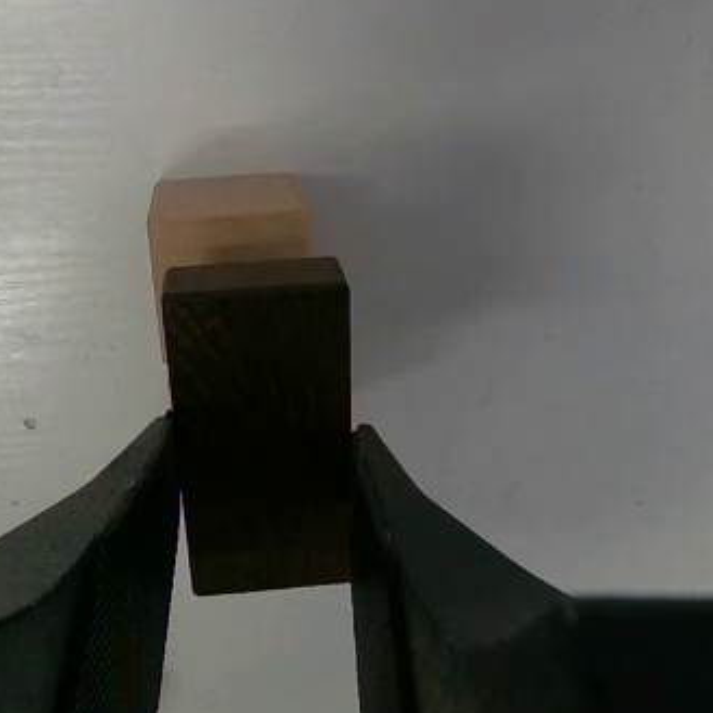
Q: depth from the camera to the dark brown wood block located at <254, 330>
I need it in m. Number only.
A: 0.134
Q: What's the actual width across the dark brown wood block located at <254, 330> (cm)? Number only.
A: 2.9
